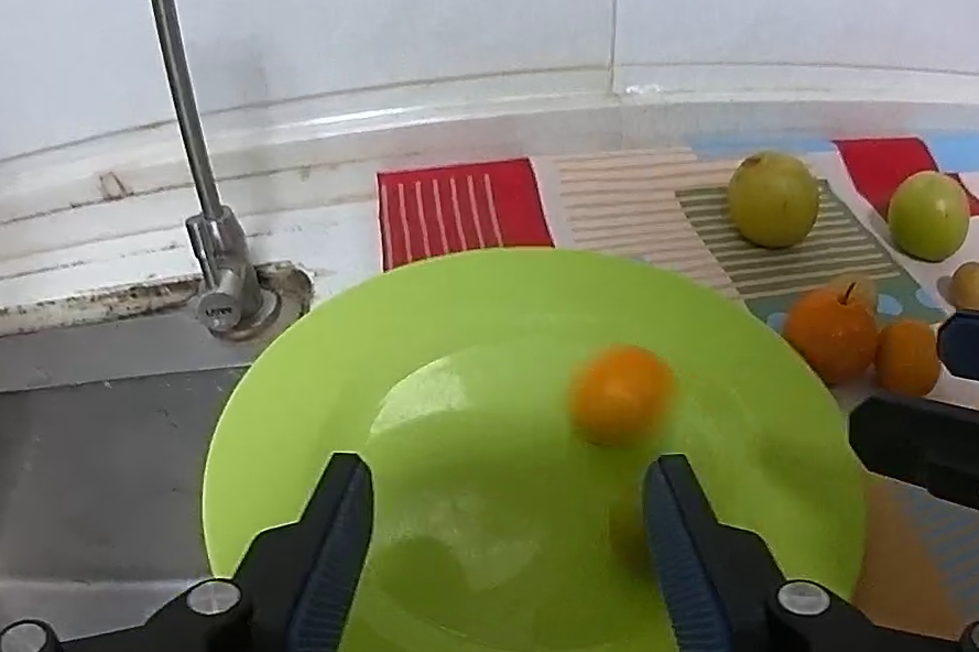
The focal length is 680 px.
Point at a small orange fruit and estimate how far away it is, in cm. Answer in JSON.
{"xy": [622, 392], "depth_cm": 22.5}
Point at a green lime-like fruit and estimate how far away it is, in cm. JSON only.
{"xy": [928, 208], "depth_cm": 30.9}
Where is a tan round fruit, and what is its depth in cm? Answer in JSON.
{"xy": [970, 288], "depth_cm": 28.3}
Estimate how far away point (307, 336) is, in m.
0.26
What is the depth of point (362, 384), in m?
0.25
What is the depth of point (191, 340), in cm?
31.2
